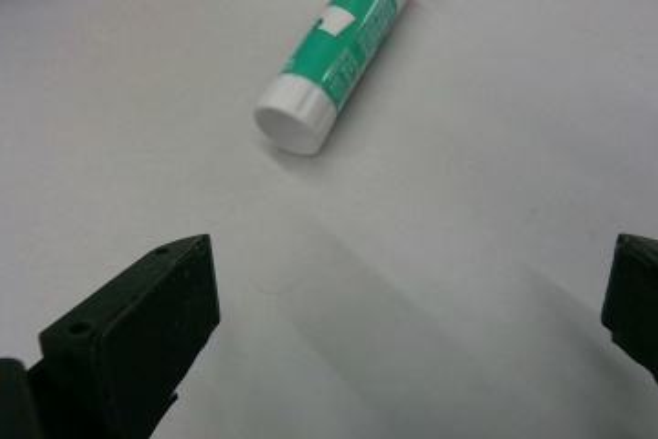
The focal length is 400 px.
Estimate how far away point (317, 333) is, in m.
0.116
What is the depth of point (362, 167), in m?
0.141
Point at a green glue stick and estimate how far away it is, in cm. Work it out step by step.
Pixel: (306, 96)
Opposite edges: (299, 48), (356, 81)
Size in pixels = sqrt((356 - 299)^2 + (81 - 48)^2) = 66 px
Actual size: about 2.3 cm
Distance from the camera = focal length * actual size / size in pixels = 400 * 2.3 / 66 = 13.9 cm
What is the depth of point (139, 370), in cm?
6.3
